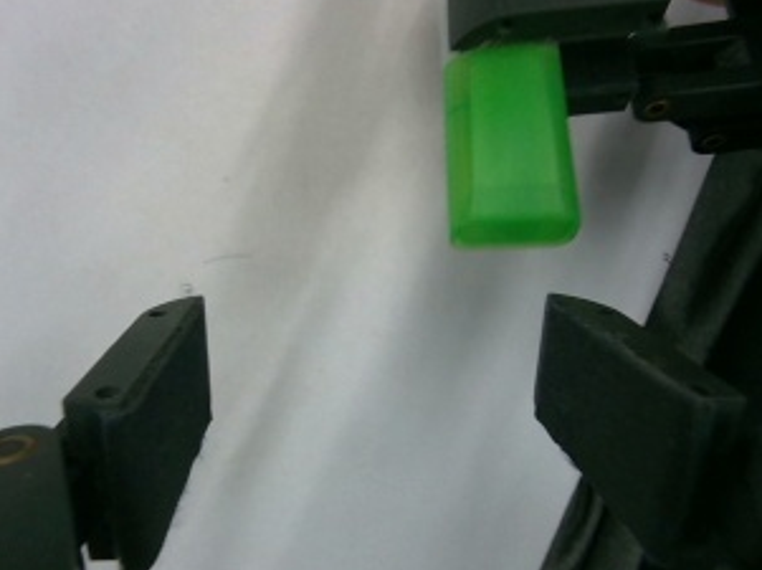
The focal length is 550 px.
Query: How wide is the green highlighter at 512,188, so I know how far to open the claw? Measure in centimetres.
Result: 2.4 cm
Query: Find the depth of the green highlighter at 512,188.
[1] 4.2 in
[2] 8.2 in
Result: 1
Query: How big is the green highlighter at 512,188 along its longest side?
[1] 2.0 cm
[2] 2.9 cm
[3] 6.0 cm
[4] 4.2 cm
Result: 4
